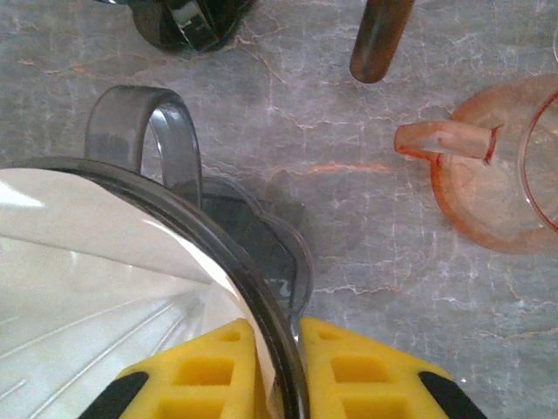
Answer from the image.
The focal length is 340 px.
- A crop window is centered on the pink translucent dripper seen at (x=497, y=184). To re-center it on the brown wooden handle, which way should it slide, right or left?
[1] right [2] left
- 2
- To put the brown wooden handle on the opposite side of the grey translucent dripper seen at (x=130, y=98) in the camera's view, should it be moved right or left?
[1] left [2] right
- 1
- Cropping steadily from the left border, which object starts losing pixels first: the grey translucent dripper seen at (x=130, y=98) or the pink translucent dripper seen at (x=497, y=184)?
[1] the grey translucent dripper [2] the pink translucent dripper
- 1
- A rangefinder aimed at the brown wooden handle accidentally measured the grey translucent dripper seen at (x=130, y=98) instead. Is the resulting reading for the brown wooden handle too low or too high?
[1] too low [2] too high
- 1
